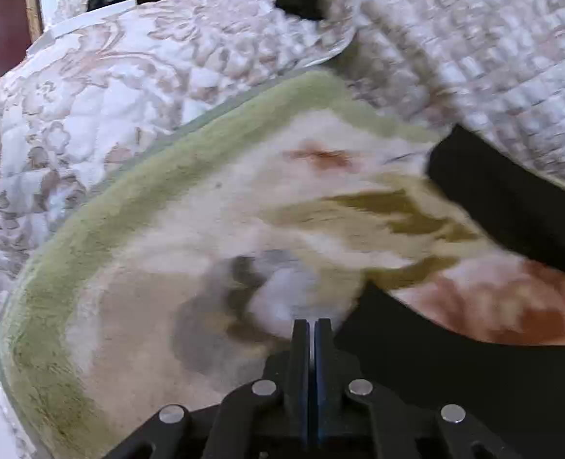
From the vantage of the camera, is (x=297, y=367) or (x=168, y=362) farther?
(x=168, y=362)

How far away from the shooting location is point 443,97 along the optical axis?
332 millimetres

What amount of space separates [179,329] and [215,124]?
0.159 meters

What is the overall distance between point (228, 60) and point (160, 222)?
0.562 feet

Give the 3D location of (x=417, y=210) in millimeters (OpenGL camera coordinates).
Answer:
(101, 16, -208)

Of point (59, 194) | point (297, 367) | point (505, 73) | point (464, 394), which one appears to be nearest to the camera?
point (297, 367)

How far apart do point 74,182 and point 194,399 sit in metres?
0.157

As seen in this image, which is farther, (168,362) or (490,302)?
(490,302)

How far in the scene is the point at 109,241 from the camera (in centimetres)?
16.0

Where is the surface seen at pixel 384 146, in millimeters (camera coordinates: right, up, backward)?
(107, 90, -295)

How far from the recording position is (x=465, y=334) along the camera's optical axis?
161mm

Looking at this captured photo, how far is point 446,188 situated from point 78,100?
0.968 feet

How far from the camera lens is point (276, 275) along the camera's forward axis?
0.168m

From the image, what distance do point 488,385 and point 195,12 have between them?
15.15 inches

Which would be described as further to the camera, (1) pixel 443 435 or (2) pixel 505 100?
(2) pixel 505 100

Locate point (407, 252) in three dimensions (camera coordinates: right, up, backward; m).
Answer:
(0.083, -0.014, -0.186)

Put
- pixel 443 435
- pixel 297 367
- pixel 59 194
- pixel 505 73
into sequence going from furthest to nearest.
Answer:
pixel 505 73 > pixel 59 194 > pixel 297 367 > pixel 443 435

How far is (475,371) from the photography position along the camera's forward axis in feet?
0.397

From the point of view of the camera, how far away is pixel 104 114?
0.175 metres

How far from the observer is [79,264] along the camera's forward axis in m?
0.145

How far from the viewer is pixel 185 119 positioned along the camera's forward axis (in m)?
0.224

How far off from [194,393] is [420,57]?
0.426 meters

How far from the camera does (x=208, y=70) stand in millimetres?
237
